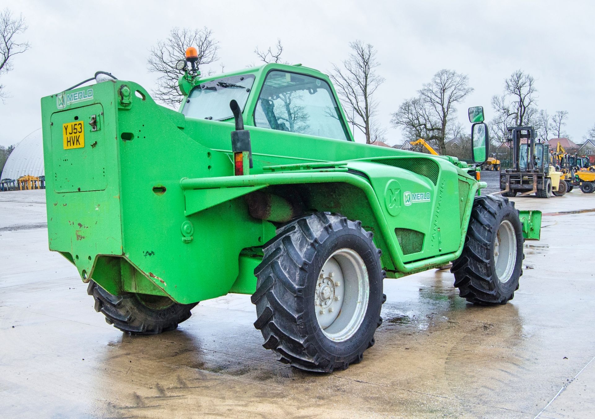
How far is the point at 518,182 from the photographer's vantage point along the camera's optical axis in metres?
28.5

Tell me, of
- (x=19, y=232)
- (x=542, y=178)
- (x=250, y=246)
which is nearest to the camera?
(x=250, y=246)

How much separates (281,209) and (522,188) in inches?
1061

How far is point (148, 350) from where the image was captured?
14.4 feet

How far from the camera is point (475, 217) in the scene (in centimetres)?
549

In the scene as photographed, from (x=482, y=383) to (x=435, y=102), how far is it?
45867 millimetres

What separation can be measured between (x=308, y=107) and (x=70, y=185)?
2.16 metres

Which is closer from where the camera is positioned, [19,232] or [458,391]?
[458,391]

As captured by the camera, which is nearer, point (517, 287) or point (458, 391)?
point (458, 391)

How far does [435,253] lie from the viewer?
4668mm

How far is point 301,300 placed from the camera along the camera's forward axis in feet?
11.2

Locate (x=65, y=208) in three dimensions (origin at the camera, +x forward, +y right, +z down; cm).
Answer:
(381, -156, -1)

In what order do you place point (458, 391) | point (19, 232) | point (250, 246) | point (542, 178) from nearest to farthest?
point (458, 391) < point (250, 246) < point (19, 232) < point (542, 178)

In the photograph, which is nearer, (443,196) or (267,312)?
(267,312)

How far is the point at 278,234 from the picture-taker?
145 inches

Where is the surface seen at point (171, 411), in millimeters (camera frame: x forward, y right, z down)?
(3146, -704, 1123)

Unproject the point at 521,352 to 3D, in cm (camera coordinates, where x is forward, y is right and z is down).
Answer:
(405, 160, 102)

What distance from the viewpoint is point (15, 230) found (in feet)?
48.4

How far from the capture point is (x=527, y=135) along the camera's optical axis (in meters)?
27.4

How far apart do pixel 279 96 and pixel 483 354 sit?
259 centimetres

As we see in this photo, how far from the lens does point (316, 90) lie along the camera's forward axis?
16.7ft

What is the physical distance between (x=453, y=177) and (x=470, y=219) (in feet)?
2.45

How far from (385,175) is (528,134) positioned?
25881 millimetres
